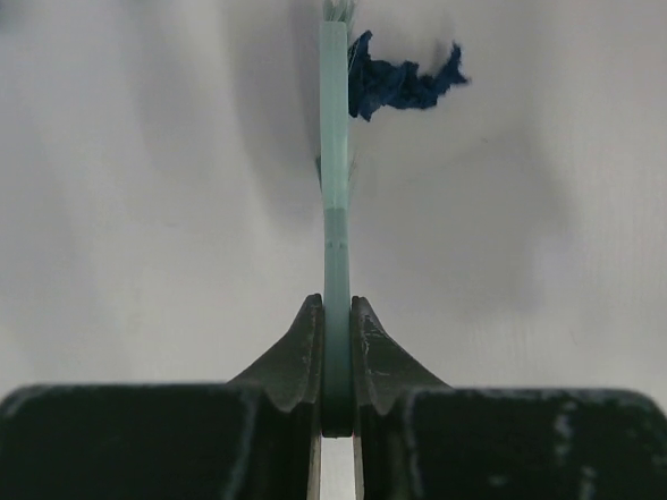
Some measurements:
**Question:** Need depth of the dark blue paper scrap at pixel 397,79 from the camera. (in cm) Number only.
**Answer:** 25.4

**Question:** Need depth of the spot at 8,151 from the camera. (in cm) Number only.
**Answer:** 27.5

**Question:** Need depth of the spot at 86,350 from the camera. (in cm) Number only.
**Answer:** 31.1

